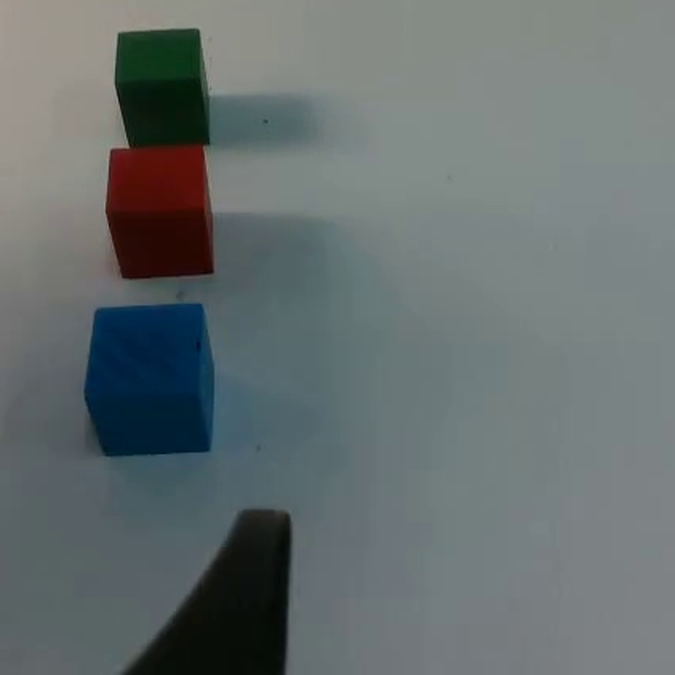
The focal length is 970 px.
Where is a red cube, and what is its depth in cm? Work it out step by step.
Pixel: (157, 199)
Opposite edges: (154, 148), (162, 276)
Apparent size = √((162 - 154)² + (276 - 148)²) = 128 px
Real size ≈ 6.8 cm
Depth = focal length × real size / apparent size = 970 × 6.8 / 128 = 51.5 cm
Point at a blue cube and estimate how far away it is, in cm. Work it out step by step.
Pixel: (149, 383)
Opposite edges: (146, 305), (152, 452)
Apparent size = √((152 - 146)² + (452 - 305)²) = 147 px
Real size ≈ 6.7 cm
Depth = focal length × real size / apparent size = 970 × 6.7 / 147 = 44.2 cm
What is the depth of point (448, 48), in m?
0.666
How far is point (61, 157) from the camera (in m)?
0.595
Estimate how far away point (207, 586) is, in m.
0.094
